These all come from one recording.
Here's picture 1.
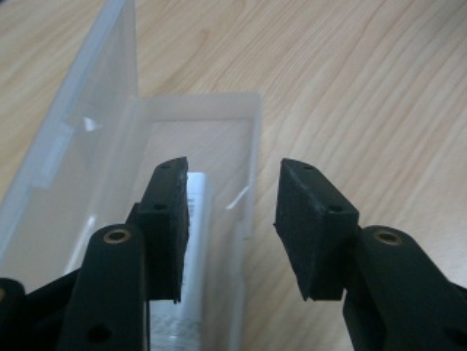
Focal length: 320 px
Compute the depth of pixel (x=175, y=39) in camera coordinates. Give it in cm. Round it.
I'd estimate 23 cm.

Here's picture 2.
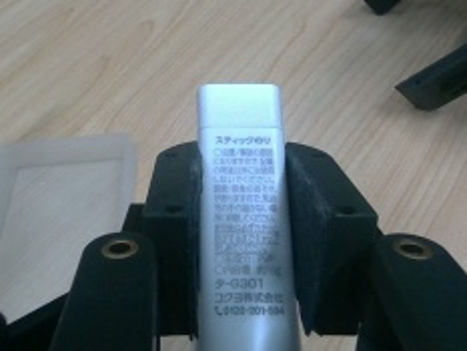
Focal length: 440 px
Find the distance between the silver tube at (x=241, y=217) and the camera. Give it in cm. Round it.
The depth is 9 cm.

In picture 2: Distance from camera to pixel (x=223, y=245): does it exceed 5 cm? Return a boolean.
true

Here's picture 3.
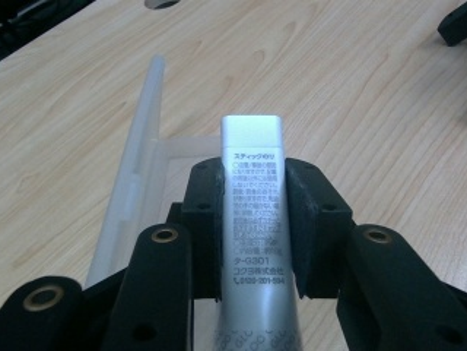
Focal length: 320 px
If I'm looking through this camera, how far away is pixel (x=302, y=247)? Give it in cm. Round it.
Its depth is about 8 cm.

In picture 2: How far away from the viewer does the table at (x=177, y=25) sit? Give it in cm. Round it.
It's roughly 29 cm from the lens.

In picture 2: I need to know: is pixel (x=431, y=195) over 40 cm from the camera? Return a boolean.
false

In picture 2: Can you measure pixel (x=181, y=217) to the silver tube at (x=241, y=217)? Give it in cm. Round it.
It comes to 2 cm.

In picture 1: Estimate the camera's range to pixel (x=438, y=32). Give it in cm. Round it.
Roughly 20 cm from the viewpoint.

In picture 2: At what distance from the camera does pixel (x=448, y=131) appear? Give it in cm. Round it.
Estimated at 23 cm.

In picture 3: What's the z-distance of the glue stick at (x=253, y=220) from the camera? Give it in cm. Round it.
About 9 cm from the camera.

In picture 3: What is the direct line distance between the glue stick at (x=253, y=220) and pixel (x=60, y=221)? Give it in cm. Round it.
roughly 18 cm

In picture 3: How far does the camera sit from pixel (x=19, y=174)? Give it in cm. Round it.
It's 25 cm away.

